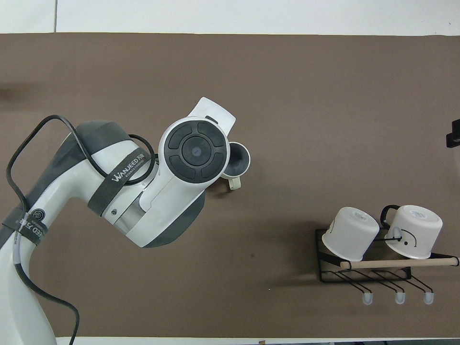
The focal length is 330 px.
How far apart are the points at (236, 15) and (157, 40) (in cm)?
23.2
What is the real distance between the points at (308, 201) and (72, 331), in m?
0.678
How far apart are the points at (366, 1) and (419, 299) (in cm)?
80.2
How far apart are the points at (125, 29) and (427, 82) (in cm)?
83.1
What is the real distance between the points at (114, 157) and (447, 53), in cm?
98.1
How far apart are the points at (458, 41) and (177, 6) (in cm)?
77.3
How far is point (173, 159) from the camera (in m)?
0.344
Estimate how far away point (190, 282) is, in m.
0.828
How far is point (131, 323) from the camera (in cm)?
81.6
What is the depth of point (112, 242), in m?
0.842
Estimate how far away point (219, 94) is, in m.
0.880
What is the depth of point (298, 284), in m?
0.825
